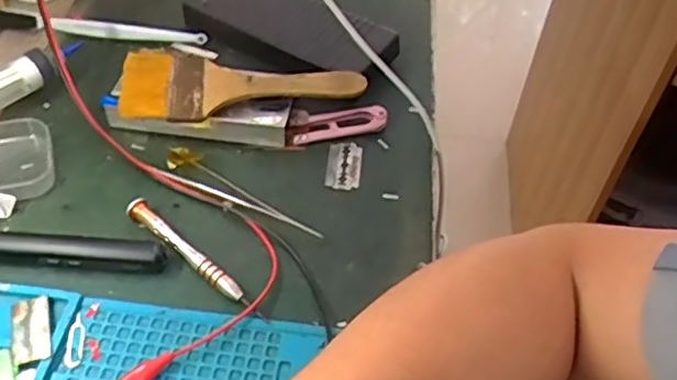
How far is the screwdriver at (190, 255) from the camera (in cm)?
38.4
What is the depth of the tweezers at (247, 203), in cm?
42.3
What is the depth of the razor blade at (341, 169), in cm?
45.1
